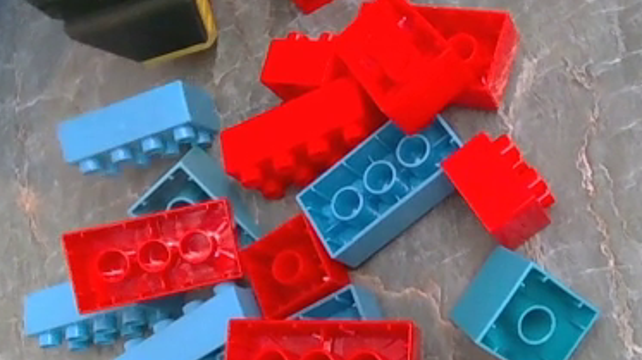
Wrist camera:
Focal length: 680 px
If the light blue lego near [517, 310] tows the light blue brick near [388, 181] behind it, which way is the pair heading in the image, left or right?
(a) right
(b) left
a
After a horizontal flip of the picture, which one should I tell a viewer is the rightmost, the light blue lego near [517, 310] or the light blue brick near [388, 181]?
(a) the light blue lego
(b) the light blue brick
b
